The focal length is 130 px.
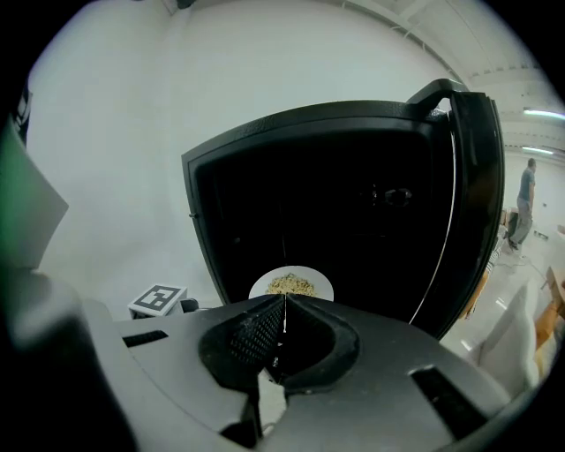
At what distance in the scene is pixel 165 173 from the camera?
552mm

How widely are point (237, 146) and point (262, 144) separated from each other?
0.119ft

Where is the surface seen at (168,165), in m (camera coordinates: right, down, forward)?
(-0.622, -0.323, 0.543)

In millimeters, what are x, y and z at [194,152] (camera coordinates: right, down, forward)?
(-144, -118, 175)

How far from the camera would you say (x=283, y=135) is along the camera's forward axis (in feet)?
0.44

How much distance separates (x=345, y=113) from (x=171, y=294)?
0.30 meters

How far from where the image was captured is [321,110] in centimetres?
11.3

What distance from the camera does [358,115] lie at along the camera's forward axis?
10.4cm

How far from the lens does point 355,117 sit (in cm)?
10.6

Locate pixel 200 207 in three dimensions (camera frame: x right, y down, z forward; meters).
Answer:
(-0.140, -0.032, 0.201)

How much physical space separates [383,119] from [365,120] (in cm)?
2.0

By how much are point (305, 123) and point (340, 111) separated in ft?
0.13

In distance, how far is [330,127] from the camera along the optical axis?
0.12 m

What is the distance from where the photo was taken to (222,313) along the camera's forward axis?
0.203 ft

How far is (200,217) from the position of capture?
20.6cm

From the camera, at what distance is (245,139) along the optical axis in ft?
0.49

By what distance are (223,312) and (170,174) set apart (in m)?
0.82
